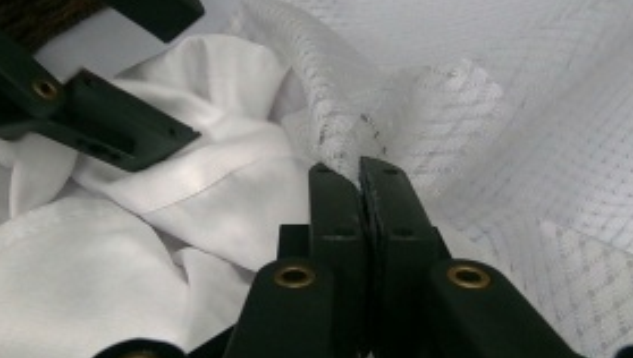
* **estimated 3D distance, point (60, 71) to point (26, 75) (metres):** 0.143
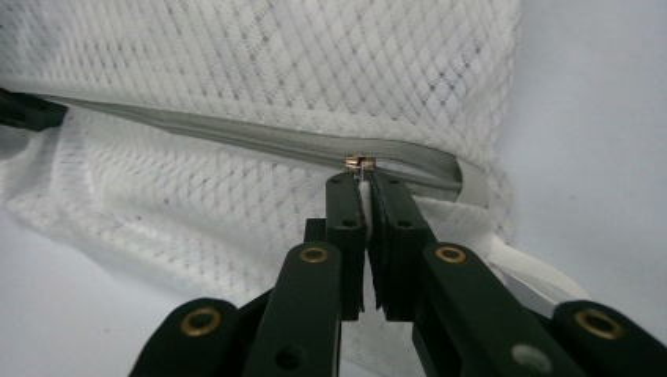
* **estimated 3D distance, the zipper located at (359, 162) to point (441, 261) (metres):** 0.056
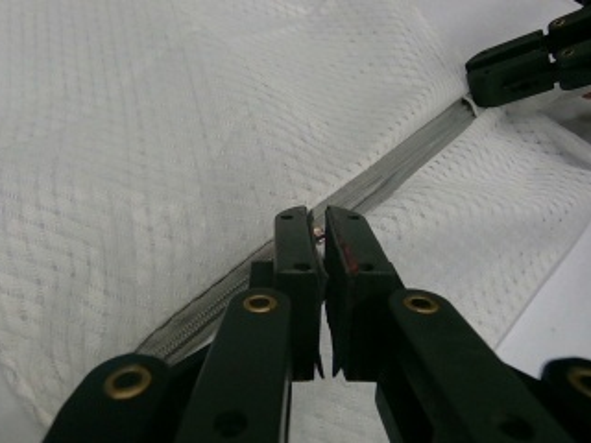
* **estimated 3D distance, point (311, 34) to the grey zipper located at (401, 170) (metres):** 0.106
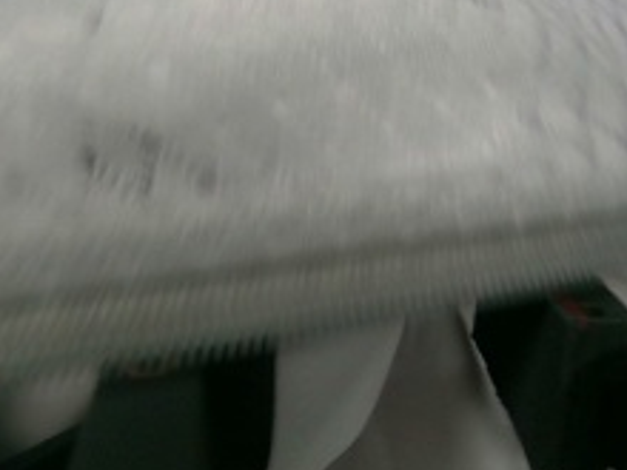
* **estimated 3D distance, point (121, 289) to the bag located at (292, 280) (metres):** 0.022
